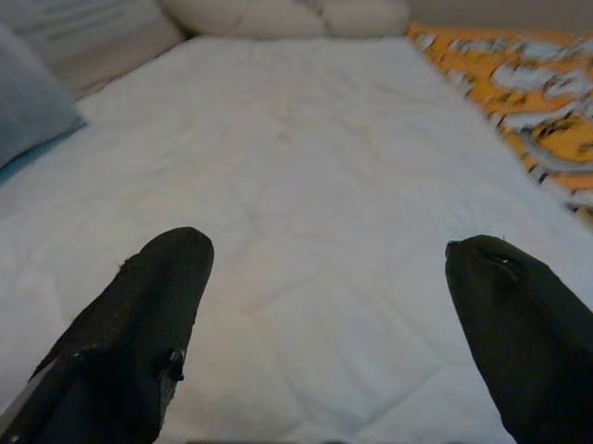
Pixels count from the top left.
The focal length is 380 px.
1. Need to know how much deeper the point at (x=544, y=215) is than the point at (x=420, y=423). Measure in cm.
14.4 cm
2. If I'm looking through this camera, how far away is the point at (x=461, y=297) in cm?
9.2 cm
3. Estimate how far from the lens the point at (x=60, y=289) is. Measure in cm.
30.0 cm
